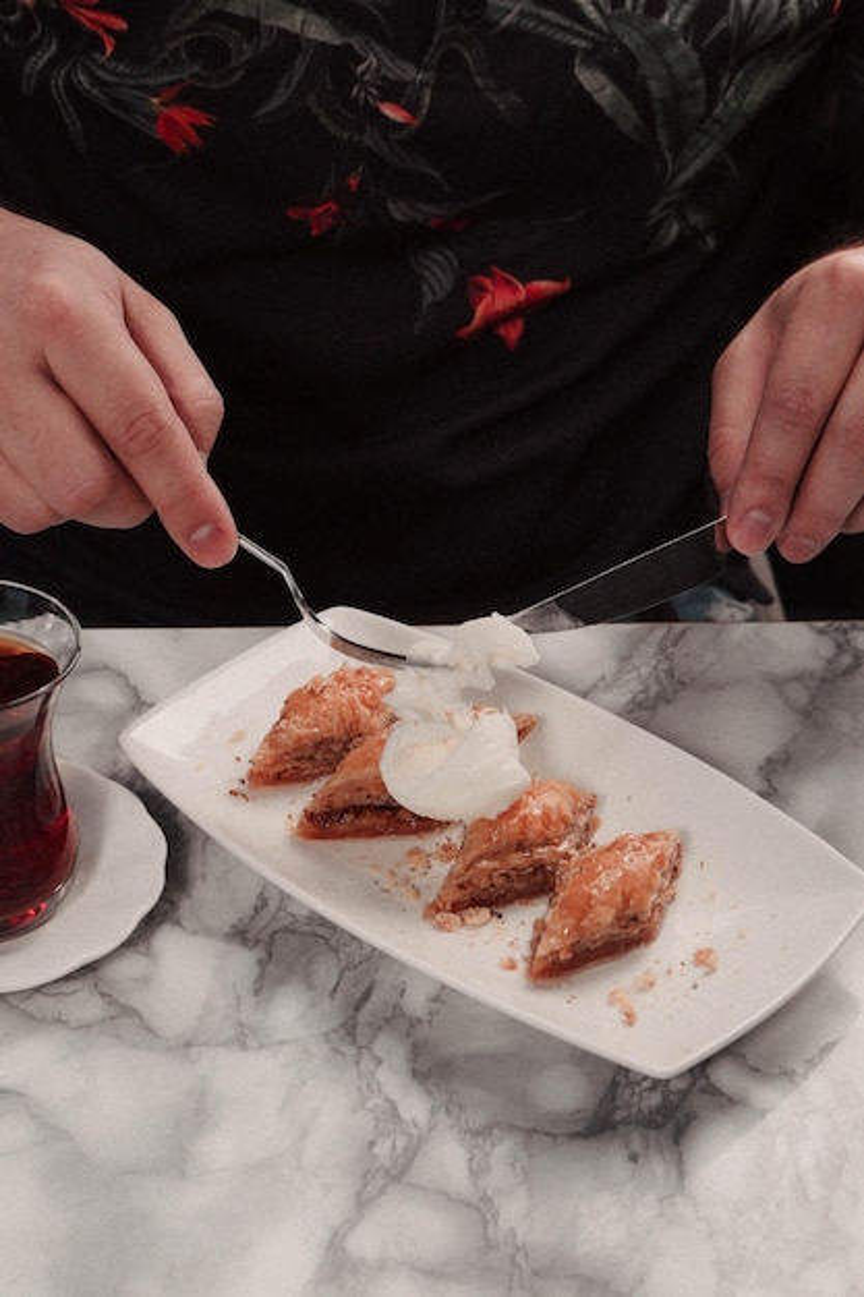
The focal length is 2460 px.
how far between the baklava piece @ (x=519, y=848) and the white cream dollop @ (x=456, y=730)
4.3 centimeters

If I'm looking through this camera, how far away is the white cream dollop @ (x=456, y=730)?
75.3 centimeters

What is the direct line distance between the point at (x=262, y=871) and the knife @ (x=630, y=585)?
15.7 centimeters

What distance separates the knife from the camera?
79.2 centimeters

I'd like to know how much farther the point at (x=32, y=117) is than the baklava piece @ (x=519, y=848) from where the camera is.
11.8 centimeters

